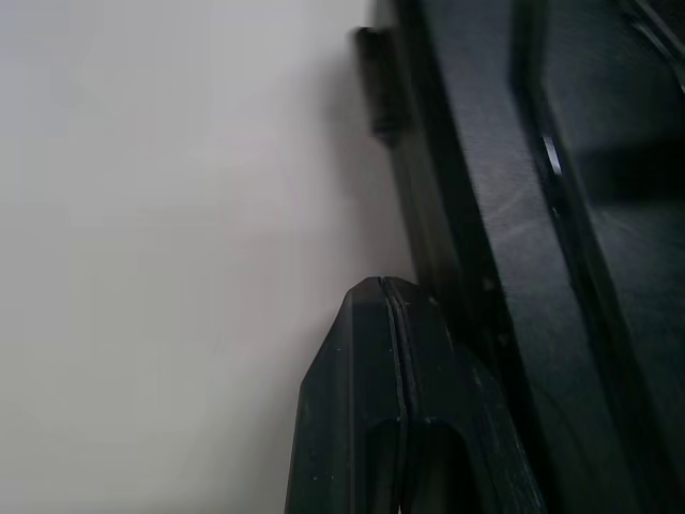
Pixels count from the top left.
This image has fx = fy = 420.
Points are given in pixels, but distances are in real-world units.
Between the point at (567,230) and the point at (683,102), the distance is 0.04 metres.
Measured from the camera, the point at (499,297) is 0.07 metres away.
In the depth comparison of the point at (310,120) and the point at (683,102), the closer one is the point at (683,102).
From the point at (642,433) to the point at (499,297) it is 0.03 metres.
